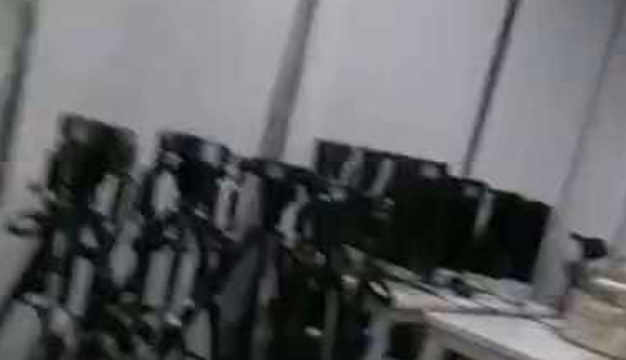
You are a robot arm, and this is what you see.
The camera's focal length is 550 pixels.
<question>distance camera the spot at pixel (473, 80)</question>
<answer>About 2.76 m.</answer>
<question>Of the spot at pixel (147, 220) and the spot at pixel (447, 344), which lies nearer to the camera?</question>
<answer>the spot at pixel (147, 220)</answer>
<question>How far away from the viewer does the spot at pixel (223, 325) sit?</question>
<answer>Estimated at 1.39 m.</answer>
